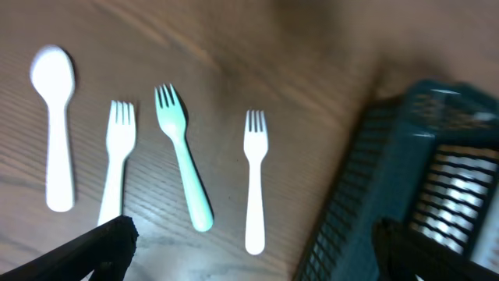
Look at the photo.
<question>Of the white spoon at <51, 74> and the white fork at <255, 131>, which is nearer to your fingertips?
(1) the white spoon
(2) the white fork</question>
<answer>2</answer>
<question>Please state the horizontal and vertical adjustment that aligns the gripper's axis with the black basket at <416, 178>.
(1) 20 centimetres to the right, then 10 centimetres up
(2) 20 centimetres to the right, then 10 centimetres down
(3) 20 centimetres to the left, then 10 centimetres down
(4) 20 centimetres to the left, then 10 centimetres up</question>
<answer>2</answer>
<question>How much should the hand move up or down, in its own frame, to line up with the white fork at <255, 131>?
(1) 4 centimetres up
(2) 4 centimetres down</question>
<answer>2</answer>
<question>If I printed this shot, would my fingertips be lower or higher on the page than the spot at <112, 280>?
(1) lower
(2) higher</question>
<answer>2</answer>
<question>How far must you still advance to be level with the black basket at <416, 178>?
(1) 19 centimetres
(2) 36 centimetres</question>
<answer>1</answer>
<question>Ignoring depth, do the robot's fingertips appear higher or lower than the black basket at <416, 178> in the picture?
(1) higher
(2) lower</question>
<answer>2</answer>
